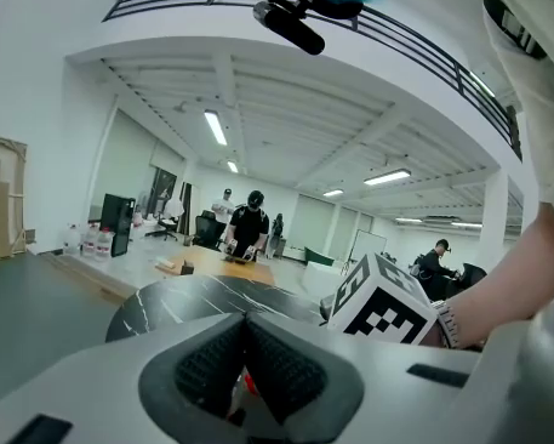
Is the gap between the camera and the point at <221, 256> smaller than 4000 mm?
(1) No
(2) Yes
2
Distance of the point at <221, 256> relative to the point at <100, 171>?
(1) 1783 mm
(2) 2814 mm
2
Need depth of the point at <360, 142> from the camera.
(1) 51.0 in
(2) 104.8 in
2
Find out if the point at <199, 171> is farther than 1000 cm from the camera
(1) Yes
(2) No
2
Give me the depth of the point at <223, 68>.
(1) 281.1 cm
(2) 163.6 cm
2
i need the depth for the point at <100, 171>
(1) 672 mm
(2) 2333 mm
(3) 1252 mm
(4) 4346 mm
2
